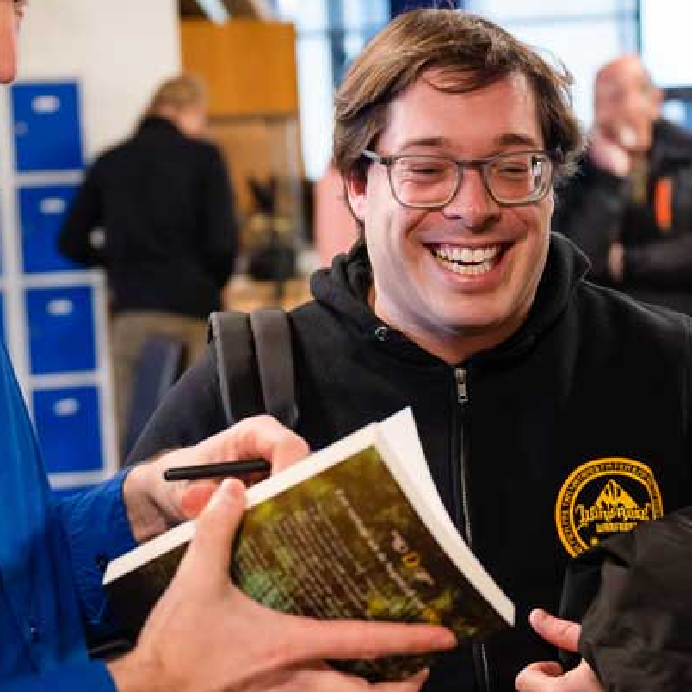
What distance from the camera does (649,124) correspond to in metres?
5.70

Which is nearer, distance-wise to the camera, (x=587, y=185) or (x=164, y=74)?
(x=587, y=185)

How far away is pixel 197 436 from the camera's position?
5.81ft

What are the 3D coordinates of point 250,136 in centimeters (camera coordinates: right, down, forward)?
(-52, -114, 914)

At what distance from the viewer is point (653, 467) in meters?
1.76

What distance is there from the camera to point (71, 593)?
4.42 ft

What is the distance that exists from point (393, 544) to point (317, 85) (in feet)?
52.3

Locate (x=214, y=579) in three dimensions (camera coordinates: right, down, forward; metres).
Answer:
(-0.09, 0.15, 1.10)

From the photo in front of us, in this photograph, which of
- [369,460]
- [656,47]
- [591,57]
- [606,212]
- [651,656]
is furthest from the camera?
[591,57]

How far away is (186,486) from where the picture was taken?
141cm

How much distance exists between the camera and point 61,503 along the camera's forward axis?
58.1 inches

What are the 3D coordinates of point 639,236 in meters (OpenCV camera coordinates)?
(0.98, -0.36, 5.68)

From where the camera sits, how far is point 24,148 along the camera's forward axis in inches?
281

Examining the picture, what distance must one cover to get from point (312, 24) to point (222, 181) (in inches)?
417

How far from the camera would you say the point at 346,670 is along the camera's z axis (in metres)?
1.22

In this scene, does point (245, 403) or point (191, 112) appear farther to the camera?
point (191, 112)

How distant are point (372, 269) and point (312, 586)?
825 mm

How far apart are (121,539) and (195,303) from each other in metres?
5.18

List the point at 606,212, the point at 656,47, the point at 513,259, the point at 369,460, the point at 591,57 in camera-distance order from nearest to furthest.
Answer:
the point at 369,460, the point at 513,259, the point at 606,212, the point at 656,47, the point at 591,57

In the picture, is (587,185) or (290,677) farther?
(587,185)

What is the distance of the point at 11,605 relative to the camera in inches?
46.7

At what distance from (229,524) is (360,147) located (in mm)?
889

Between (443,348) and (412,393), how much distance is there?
72 millimetres
